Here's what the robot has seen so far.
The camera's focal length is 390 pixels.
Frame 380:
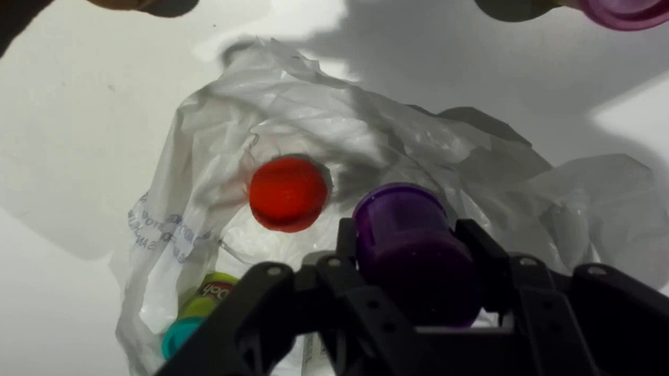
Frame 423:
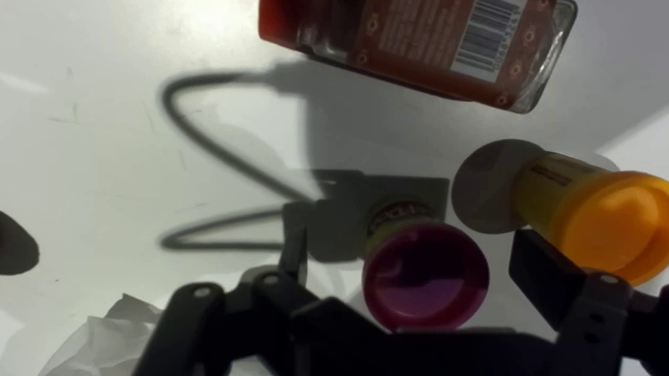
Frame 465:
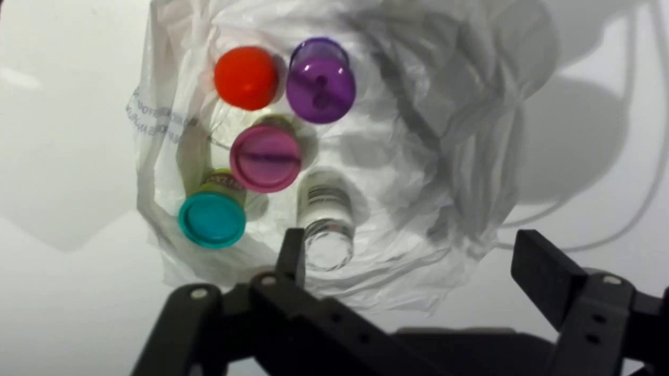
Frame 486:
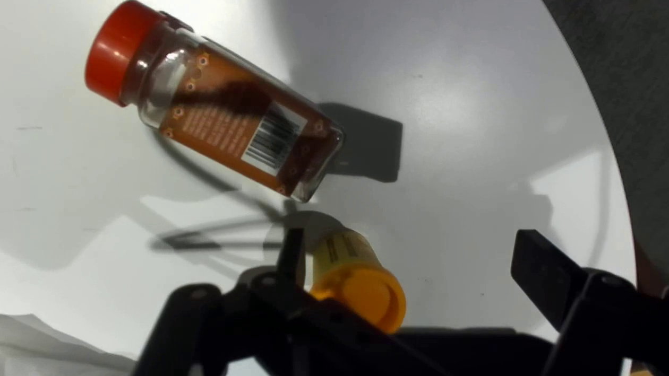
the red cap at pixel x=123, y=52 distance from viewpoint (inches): 6.1
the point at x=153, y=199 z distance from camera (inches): 8.7
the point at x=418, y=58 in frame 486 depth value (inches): 8.1
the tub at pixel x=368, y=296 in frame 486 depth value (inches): 7.7
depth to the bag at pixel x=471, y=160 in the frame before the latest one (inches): 12.1
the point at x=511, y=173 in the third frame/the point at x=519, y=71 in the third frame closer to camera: point at x=519, y=71 in the third frame
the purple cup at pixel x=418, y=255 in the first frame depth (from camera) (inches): 5.2
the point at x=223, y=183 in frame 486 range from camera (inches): 8.8
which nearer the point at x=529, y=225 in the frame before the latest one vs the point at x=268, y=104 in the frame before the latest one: point at x=268, y=104 in the frame before the latest one
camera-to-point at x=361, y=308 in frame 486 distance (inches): 7.8
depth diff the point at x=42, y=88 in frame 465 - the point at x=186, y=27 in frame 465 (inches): 1.7
